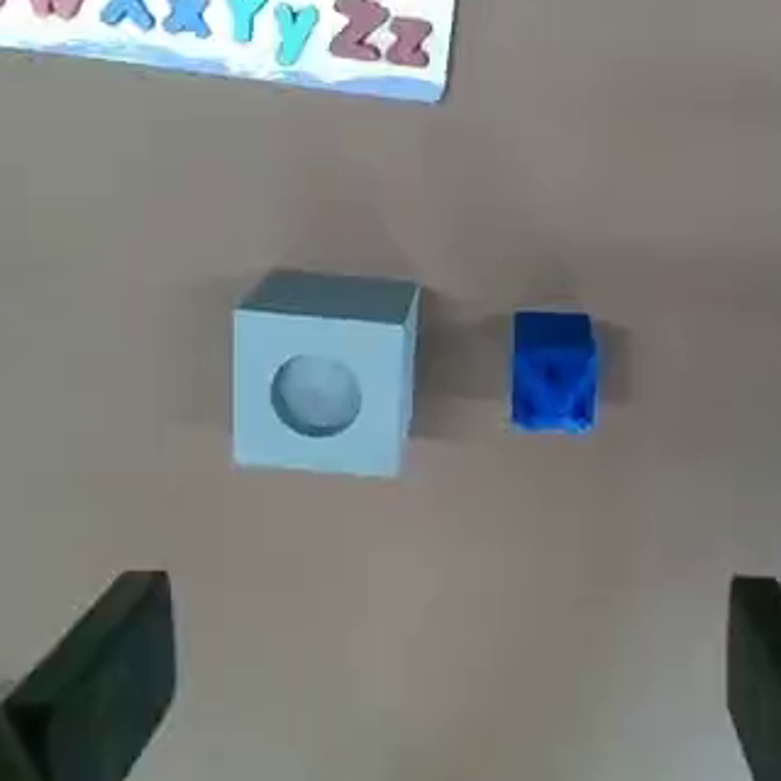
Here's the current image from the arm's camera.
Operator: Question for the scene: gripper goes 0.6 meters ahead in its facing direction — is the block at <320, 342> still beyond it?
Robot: Nope
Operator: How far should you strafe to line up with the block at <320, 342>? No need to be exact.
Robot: Left 0.10 meters
